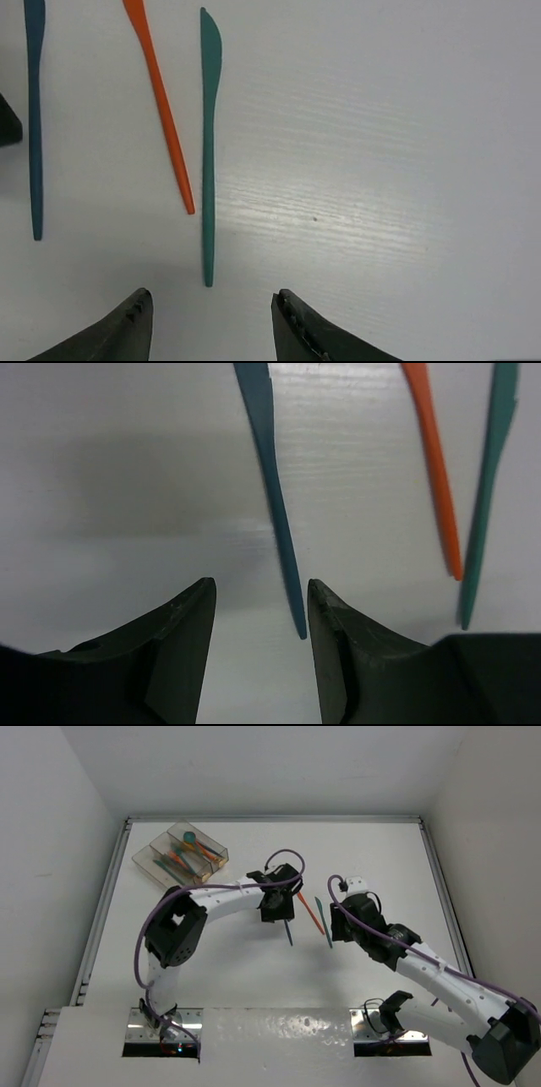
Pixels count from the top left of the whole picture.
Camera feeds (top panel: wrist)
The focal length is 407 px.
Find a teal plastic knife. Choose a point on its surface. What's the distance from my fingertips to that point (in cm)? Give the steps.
Where the fingertips would meet: at (208, 300), depth ≈ 14.9 cm
Teal plastic knife: at (208, 138), depth ≈ 27.4 cm
Ahead = object depth − fingertip depth = 27.4 − 14.9 = 12.5 cm
Right of the fingertips ≈ -0.1 cm
Down from the fingertips ≈ -8.9 cm
Distance = √(ahead² + right² + down²) = √(12.5² + (-0.1)² + (-8.9)²) = 15.3 cm
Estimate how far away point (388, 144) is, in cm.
27.3
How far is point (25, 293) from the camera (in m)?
0.278
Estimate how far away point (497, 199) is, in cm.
27.3
